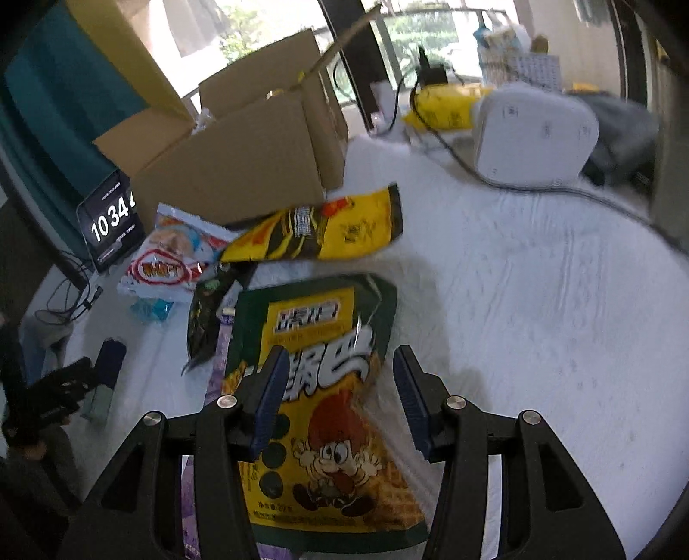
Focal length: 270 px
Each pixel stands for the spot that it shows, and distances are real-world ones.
Between the point at 508,393 and the point at 247,193, the distance is 26.8 cm.
From where the picture was taken, the point at 300,231 is about 20.8 cm away.
When the point at 466,289 and the point at 161,160 are compared by distance to the camera, the closer is the point at 466,289.
By my estimate, the point at 247,193 is 24.5 cm from the camera.
The camera is separated from the point at 228,157 by 22.8 cm.
The distance from the camera to the point at 421,89 comes out to 25.7 cm.
In this image, the depth of the point at 508,393 is roughly 10.5 cm.
